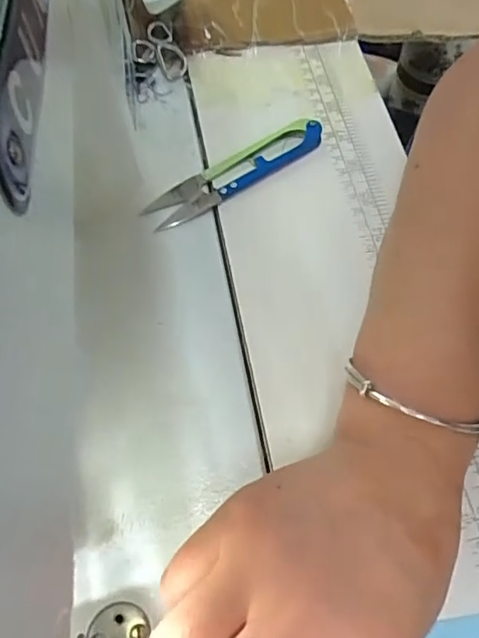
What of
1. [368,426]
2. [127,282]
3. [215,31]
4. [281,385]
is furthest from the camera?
[215,31]

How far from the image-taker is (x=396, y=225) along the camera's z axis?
25.4cm

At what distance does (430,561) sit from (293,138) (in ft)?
0.812

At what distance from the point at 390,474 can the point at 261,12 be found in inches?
13.44

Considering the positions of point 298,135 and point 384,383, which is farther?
point 298,135

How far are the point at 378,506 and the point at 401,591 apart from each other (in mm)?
28

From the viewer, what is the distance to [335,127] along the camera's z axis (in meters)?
0.342

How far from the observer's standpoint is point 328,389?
265 millimetres

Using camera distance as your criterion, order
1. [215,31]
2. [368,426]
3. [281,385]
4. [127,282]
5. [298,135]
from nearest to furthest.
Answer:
1. [368,426]
2. [281,385]
3. [127,282]
4. [298,135]
5. [215,31]

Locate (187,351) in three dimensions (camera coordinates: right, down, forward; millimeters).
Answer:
(-26, 16, 280)

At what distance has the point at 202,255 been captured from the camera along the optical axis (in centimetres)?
30.3

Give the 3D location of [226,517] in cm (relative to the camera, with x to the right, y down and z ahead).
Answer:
(-0.4, 7.0, 19.5)

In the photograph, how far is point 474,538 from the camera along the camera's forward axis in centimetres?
23.4

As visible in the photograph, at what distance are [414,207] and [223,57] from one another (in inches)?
7.83

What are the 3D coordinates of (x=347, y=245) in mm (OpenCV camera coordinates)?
(61, -42, 306)

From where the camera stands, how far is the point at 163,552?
237mm

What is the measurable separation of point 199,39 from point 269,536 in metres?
0.330

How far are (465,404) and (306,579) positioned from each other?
0.094 meters

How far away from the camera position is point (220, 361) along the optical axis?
27.7cm

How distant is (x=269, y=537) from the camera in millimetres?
184

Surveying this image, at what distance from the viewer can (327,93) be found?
35.6cm

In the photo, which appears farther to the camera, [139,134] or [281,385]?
[139,134]

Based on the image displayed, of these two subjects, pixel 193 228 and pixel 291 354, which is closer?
pixel 291 354
